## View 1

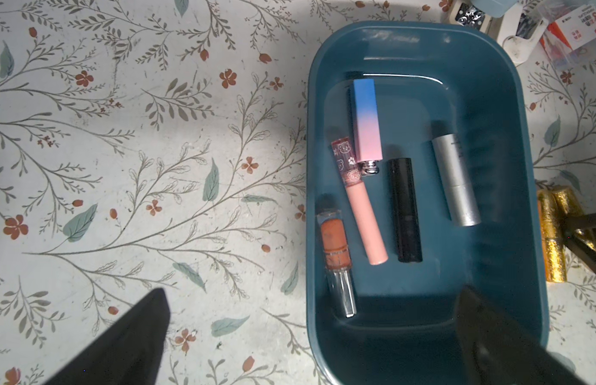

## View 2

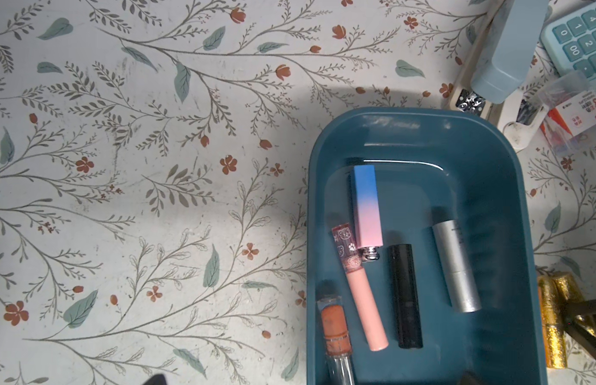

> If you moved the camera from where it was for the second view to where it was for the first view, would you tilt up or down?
down
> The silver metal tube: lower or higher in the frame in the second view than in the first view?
lower
